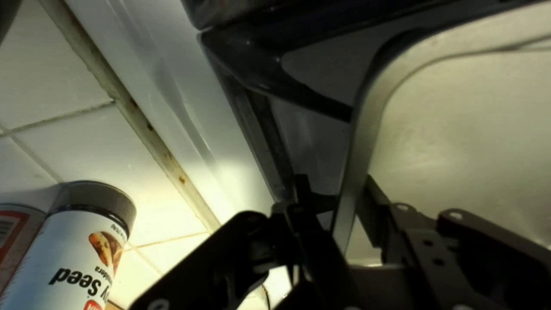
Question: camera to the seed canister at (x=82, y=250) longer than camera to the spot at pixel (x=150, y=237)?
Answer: No

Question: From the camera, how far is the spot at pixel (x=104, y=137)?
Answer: ~16.2 centimeters

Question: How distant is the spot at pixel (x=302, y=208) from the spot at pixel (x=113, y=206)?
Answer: ~11.6 centimeters

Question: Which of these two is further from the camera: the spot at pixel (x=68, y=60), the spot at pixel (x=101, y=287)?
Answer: The spot at pixel (x=101, y=287)

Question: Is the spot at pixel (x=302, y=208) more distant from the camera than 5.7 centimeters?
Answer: Yes

